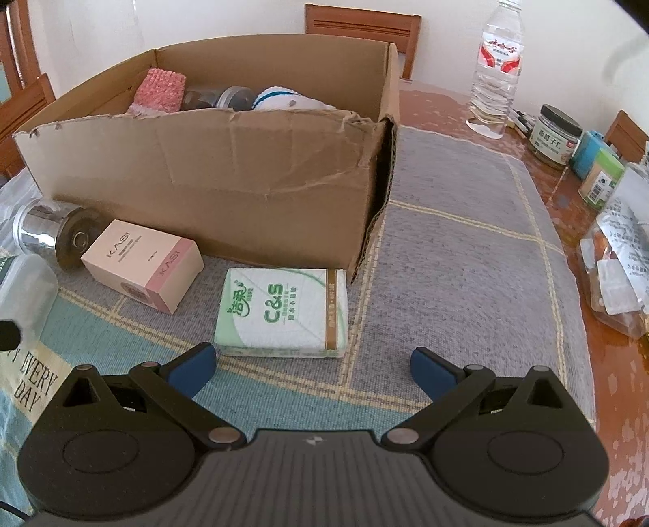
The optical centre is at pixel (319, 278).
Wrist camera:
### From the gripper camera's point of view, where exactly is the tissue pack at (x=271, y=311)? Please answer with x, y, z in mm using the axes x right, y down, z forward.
-21, 16, 144

